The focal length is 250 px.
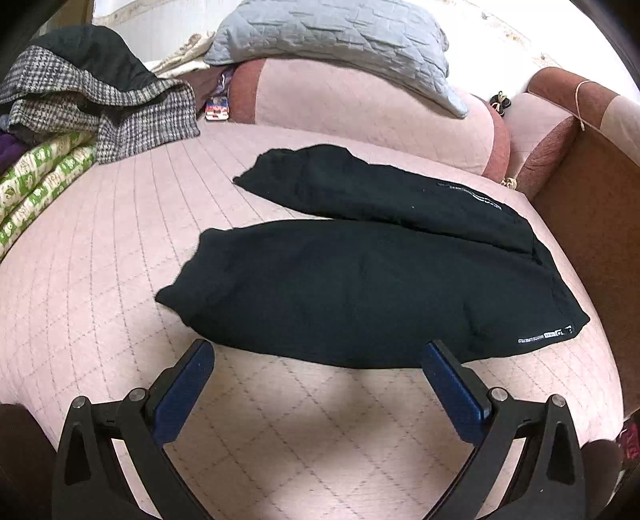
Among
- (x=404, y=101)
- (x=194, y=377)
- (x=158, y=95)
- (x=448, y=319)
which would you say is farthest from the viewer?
(x=404, y=101)

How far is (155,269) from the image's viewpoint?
203 millimetres

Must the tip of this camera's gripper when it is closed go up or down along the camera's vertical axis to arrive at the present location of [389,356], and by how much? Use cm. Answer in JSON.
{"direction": "down", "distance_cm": 3.3}

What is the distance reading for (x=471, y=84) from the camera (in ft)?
1.890

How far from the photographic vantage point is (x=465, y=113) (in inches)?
17.68

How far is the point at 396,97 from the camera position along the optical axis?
0.465 meters

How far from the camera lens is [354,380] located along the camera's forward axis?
0.165 meters

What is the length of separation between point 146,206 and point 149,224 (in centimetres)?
4.4

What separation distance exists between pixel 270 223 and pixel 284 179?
8.8 cm

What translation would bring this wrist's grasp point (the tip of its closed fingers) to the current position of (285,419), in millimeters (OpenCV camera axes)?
(-21, 64, 9)

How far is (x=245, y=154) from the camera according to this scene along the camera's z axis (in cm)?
37.8

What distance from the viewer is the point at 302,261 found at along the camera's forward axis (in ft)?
0.732

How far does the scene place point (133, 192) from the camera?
277 mm

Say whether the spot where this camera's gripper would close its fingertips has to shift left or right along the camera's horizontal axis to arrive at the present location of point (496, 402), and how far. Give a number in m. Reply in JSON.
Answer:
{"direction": "right", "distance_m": 0.059}

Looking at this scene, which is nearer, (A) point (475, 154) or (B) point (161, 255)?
(B) point (161, 255)

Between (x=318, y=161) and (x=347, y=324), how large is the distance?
0.251 metres

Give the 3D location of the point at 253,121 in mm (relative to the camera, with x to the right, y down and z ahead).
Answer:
(-161, -371, 529)

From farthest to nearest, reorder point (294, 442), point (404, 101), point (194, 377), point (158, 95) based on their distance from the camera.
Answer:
point (404, 101), point (158, 95), point (294, 442), point (194, 377)

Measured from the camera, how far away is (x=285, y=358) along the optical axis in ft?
0.559

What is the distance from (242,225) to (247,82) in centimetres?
48.5

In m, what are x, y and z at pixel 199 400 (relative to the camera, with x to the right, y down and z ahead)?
(-0.080, 0.090, 0.136)

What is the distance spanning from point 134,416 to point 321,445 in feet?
0.397

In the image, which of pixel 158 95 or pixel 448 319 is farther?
pixel 158 95

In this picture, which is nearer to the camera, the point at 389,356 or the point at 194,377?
the point at 194,377

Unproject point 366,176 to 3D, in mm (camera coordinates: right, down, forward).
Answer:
(72, -136, 342)

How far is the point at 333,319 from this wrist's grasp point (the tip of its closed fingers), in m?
0.060
